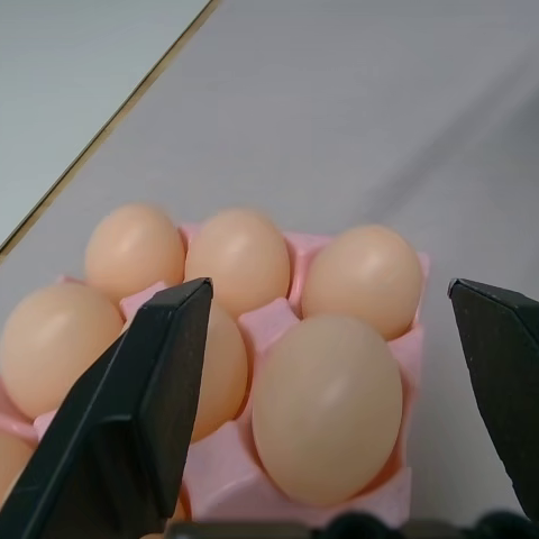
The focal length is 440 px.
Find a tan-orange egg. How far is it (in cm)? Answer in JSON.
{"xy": [328, 384], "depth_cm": 10.2}
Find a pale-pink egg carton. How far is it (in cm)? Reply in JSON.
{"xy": [226, 483], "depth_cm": 9.9}
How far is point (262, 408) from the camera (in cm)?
10.4
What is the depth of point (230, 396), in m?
0.118
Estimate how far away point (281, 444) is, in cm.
9.9
